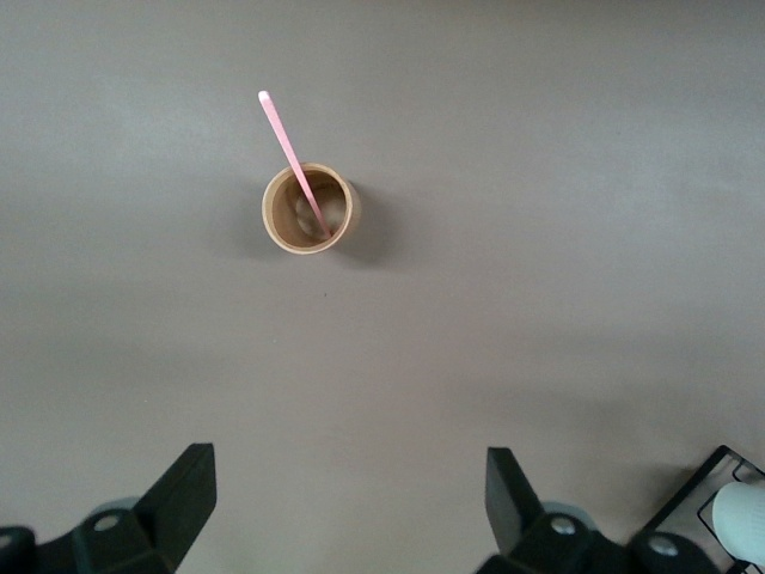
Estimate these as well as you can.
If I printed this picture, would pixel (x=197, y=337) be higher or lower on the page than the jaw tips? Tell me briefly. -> Pixel (x=197, y=337) is higher in the picture.
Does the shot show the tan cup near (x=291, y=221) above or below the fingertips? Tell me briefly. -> The tan cup near (x=291, y=221) appears above the fingertips in the shot.
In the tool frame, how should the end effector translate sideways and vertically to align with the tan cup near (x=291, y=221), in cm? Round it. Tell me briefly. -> Shift 9 cm left and 9 cm up.
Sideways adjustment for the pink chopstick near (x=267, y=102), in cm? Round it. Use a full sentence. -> Measured sideways from the fingers, the position of the pink chopstick near (x=267, y=102) is 7 cm left.
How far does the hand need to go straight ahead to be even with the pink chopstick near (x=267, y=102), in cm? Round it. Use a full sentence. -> Along the gripper's pointing direction, the pink chopstick near (x=267, y=102) lies ahead of the fingertips by 19 cm.
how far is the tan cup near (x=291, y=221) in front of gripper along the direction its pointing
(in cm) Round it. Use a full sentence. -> The approach-axis offset between the TCP and the tan cup near (x=291, y=221) is 34 cm.
